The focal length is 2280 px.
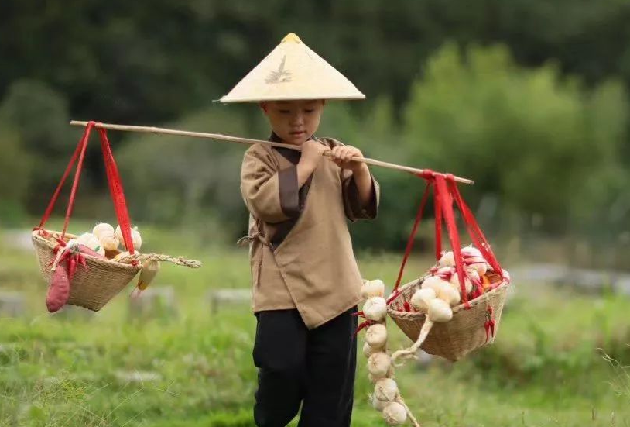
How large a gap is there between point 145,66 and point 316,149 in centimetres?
4261

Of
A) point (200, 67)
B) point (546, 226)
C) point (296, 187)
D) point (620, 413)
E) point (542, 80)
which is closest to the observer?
point (296, 187)

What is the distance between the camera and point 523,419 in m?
10.0

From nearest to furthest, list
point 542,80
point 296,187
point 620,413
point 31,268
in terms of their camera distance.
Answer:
point 296,187 → point 620,413 → point 31,268 → point 542,80

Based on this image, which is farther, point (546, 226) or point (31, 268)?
point (546, 226)

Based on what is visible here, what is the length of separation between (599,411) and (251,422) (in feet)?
9.92

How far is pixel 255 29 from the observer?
179 feet

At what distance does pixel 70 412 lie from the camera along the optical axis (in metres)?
8.17

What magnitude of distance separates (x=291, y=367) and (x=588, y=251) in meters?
20.9

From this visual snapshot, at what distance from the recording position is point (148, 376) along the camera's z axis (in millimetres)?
11366

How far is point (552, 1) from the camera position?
59.6m

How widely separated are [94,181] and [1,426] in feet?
128

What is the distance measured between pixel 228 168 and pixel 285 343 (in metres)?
28.9

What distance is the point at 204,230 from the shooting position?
28.2 meters

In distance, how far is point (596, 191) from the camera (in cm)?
3857

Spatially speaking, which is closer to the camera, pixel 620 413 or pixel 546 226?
pixel 620 413

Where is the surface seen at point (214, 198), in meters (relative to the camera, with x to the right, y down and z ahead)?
(-1.59, -0.23, 36.28)

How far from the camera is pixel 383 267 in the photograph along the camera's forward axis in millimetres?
15759

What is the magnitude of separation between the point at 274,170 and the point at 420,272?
36.6 ft

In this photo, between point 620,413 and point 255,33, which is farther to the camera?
point 255,33

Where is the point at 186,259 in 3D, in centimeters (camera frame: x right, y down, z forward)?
(-48, 17, 855)

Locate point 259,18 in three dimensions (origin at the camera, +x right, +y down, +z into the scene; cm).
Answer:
(-131, -460, 5418)

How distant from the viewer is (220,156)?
38.5 metres
